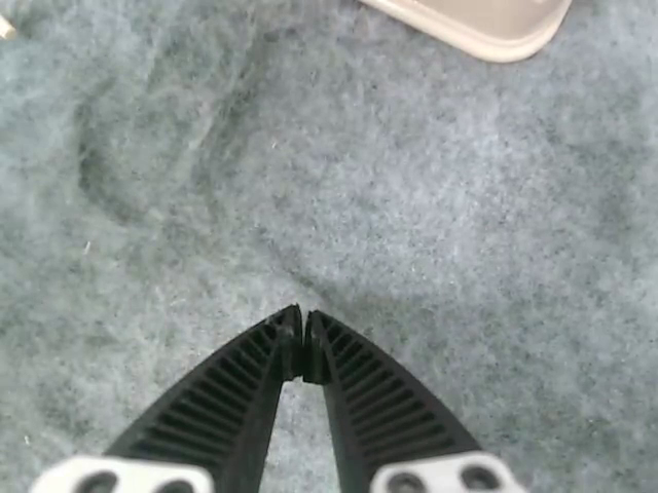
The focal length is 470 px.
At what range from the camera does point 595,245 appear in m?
0.141

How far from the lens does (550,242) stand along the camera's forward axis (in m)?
0.141

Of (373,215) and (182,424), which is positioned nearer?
(182,424)

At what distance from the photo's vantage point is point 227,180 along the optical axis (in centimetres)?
14.5

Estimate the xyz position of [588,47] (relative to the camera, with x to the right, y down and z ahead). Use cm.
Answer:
(8.2, -5.9, 14.4)

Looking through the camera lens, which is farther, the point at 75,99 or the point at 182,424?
the point at 75,99

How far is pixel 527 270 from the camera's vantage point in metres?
0.140

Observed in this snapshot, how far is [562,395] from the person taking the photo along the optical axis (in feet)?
0.449

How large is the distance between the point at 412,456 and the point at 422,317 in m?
0.064

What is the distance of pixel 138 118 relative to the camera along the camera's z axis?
147mm

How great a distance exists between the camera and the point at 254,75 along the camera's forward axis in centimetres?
14.8

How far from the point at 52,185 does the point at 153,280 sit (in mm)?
44

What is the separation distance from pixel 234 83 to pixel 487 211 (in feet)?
0.288

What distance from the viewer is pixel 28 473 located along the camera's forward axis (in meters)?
0.139

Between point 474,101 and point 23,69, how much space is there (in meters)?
0.144

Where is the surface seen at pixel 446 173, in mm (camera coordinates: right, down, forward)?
(38, -21, 143)

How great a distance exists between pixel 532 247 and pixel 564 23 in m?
0.070

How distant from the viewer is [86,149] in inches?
5.77

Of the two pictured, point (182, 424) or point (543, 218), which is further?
point (543, 218)

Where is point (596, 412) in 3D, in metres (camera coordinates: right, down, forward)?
(0.079, 0.050, 0.136)

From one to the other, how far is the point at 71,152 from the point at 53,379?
0.070 metres
